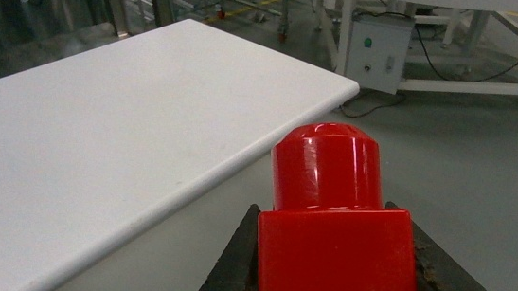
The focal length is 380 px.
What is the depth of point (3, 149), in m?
0.522
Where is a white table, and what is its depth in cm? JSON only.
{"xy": [108, 128], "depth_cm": 56.1}
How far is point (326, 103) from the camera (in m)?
0.607
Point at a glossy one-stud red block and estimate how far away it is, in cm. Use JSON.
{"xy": [335, 278], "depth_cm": 7.2}
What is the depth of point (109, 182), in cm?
46.4
